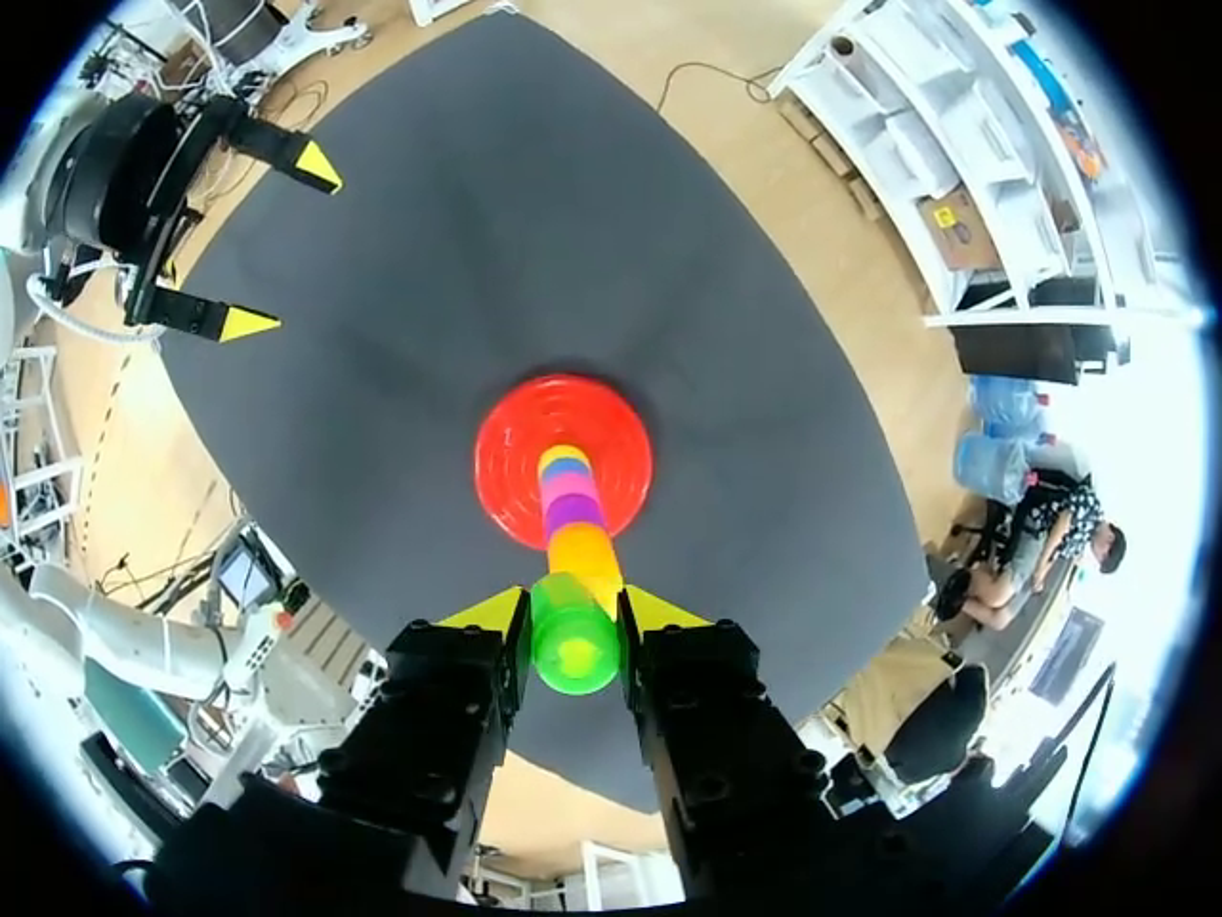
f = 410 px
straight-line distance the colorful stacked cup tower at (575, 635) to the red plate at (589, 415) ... 11.1 inches
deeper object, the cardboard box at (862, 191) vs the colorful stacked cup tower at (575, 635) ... the cardboard box
